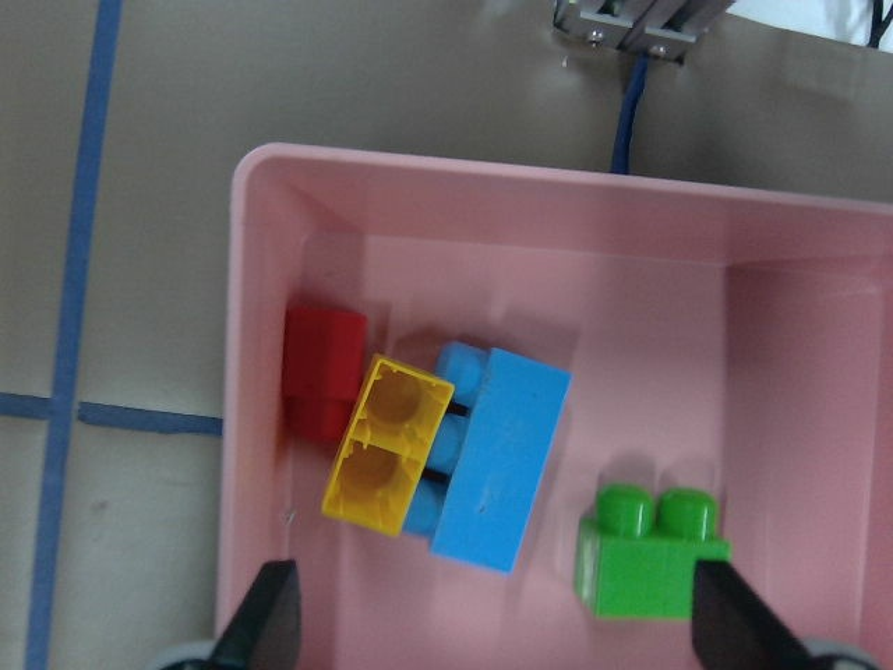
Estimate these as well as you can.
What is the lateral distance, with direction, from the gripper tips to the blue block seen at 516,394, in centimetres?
Right by 1.8 centimetres.

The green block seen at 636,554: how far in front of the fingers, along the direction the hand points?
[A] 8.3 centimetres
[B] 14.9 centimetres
B

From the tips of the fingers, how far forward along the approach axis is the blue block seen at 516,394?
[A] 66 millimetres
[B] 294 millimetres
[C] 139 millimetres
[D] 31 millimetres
C

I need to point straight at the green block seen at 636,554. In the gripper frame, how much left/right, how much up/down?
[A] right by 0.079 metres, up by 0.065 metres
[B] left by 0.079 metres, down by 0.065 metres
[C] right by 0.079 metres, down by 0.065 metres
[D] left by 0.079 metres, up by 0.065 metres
C

